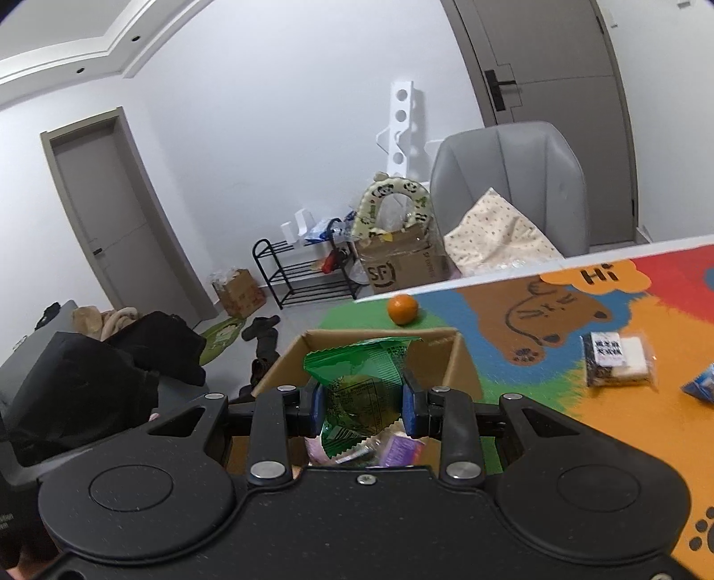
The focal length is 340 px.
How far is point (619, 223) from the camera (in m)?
1.543
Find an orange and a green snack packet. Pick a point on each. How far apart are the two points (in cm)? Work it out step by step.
Orange: pixel (403, 309), depth ≈ 44.3 cm
Green snack packet: pixel (362, 384), depth ≈ 12.1 cm
Offset in the image plane ≈ 5.3 cm
Depth offset = 44.3 - 12.1 = 32.2 cm
Total distance = √(offset in the image plane² + depth offset²) = √(5.3² + 32.2²) = 32.6 cm
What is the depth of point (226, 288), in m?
2.362
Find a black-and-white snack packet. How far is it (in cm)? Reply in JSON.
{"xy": [618, 359], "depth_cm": 23.0}
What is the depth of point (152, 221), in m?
2.248
